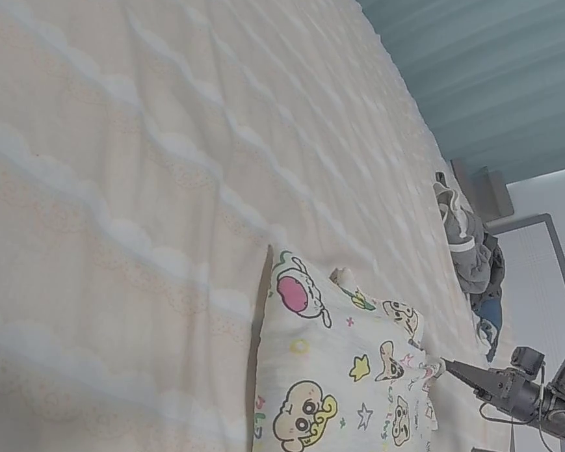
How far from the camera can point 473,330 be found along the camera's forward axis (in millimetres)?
899

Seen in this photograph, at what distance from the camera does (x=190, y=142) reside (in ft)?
0.806

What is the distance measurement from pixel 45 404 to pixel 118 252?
3.33 inches

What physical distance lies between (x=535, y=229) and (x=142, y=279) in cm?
218.0

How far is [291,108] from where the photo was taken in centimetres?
39.0

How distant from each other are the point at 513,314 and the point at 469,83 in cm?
121.2

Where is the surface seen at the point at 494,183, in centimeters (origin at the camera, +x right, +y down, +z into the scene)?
(137.5, -32.4, 198.7)

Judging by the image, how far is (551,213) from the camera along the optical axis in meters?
1.671

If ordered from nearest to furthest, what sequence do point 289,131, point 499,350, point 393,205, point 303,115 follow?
point 289,131 → point 303,115 → point 393,205 → point 499,350

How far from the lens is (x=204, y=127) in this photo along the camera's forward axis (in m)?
0.263

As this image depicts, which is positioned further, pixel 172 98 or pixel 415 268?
pixel 415 268

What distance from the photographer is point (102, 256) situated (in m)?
0.164

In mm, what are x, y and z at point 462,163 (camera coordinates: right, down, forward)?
(1109, -424, 1953)

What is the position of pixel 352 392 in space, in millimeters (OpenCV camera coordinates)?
(51, 121, 223)

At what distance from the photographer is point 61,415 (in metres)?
0.116

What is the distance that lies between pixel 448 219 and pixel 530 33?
1.123 m

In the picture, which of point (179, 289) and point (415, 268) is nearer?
point (179, 289)

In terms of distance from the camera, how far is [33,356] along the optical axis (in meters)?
0.119

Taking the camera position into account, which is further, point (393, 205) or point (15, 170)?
point (393, 205)

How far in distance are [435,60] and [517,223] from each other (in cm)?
109.5

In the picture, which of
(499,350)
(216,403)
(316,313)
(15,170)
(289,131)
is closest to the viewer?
(15,170)

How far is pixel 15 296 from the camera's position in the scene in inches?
4.86

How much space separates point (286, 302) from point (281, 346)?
1.28 inches
